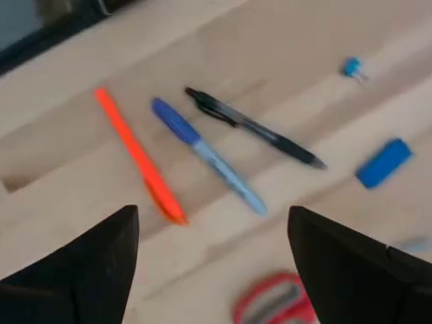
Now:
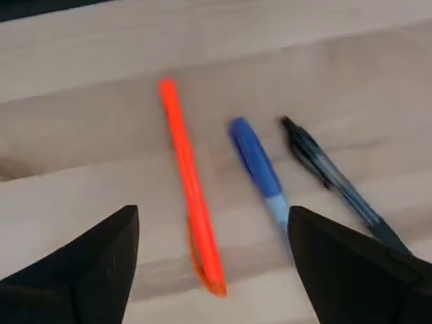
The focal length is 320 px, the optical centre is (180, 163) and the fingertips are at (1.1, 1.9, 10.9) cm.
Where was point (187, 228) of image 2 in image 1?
[147, 187]
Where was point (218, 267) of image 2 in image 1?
[178, 207]
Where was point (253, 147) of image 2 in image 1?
[172, 115]
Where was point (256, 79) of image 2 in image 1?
[160, 68]
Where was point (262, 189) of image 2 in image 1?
[188, 142]
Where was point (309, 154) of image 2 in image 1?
[213, 108]
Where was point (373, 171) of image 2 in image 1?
[266, 104]
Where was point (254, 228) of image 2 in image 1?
[194, 172]
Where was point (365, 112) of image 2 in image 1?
[244, 66]
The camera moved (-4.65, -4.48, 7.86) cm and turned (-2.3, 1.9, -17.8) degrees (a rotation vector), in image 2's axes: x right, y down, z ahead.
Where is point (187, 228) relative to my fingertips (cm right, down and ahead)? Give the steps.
Match in image 1: (147, 187)
Lens distortion: small
Without the rotation = (147, 187) rotated by (2.3, -1.9, 17.8) degrees = (133, 161)
Disparity in y = 161 - 228 = -67 px
Pixels from centre = 161 - 163 = -2 px
Depth = (focal length * move down - pixels from centre * move ahead) / disparity = (320 * (-4.48) - (-2) * 7.86) / (-67) = (-1433.6 - (-15.72)) / (-67) = -1417.88 / (-67) = 21.2 cm
Right of the camera = (x - centre x) * depth / focal length = (187 - 180) * 21.2 / 320 = 0.5 cm
Down from the camera = (y - centre y) * depth / focal length = (228 - 163) * 21.2 / 320 = 4.3 cm
From the fingertips = (right, down, depth) - fingertips = (0.5, 4.3, 21.2) - (1.1, 1.9, 10.9) = (-0.6, 2.4, 10.3) cm
Between the fingers? no
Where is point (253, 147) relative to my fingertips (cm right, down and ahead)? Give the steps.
Match in image 1: (172, 115)
Lens distortion: small
Without the rotation = (172, 115) rotated by (2.3, -1.9, 17.8) degrees = (179, 100)
Disparity in x = 179 - 253 = -74 px
Pixels from centre = 179 - 180 = -1 px
Depth = (focal length * move right - pixels from centre * move ahead) / disparity = (320 * (-4.65) - (-1) * 7.86) / (-74) = (-1488 - (-7.86)) / (-74) = -1480.14 / (-74) = 20.0 cm
Right of the camera = (x - centre x) * depth / focal length = (253 - 180) * 20.0 / 320 = 4.6 cm
Down from the camera = (y - centre y) * depth / focal length = (147 - 163) * 20.0 / 320 = -1.0 cm
From the fingertips = (right, down, depth) - fingertips = (4.6, -1.0, 20.0) - (1.1, 1.9, 10.9) = (3.5, -2.9, 9.1) cm
Between the fingers? no
